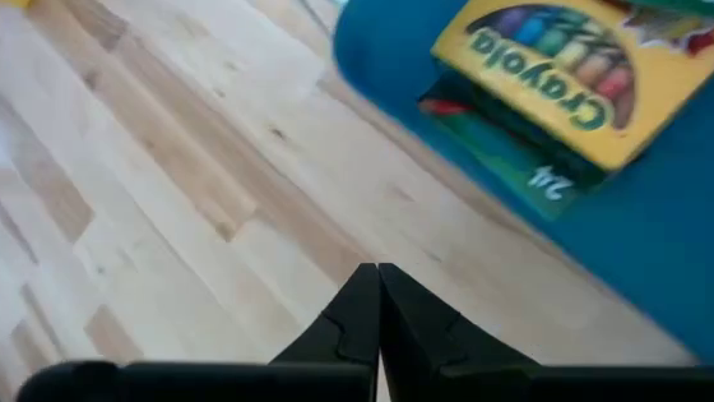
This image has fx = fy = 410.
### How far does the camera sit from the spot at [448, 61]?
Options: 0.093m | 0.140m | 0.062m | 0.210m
0.140m

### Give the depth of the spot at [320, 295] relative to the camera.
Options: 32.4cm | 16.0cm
32.4cm

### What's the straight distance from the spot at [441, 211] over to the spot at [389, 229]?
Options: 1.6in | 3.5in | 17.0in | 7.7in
1.6in

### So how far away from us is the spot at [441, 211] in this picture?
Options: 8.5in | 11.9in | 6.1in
11.9in

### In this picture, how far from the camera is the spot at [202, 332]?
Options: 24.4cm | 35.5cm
35.5cm

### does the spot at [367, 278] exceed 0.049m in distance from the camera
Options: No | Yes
Yes

